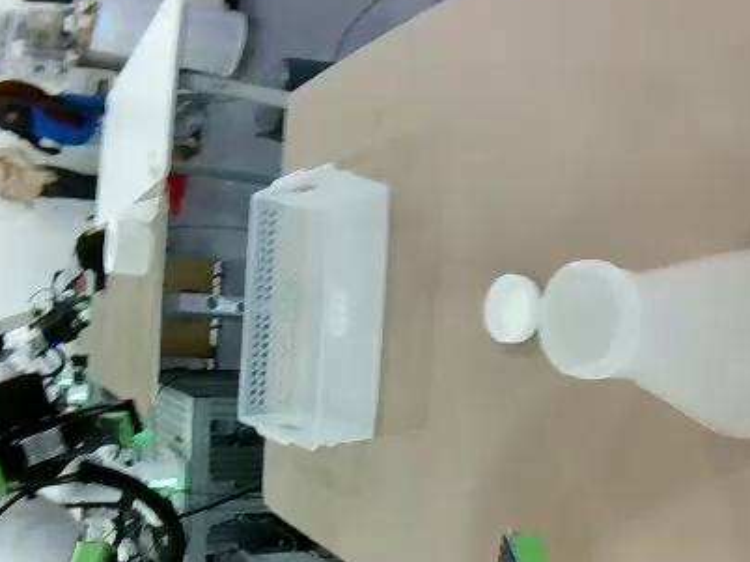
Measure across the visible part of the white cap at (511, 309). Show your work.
True size ~ 5.3 cm
Edges: (511, 275), (511, 342)
Apparent size = 342 - 275 = 67 px
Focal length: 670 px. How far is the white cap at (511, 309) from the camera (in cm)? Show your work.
Depth = focal length * true size / apparent size = 670 * 5.3 / 67 = 53.0 cm
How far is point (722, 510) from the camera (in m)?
0.334
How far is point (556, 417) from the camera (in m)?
0.467
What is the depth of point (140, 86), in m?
1.936
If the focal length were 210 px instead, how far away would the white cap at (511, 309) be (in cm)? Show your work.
Depth = focal length * true size / apparent size = 210 * 5.3 / 67 = 16.6 cm
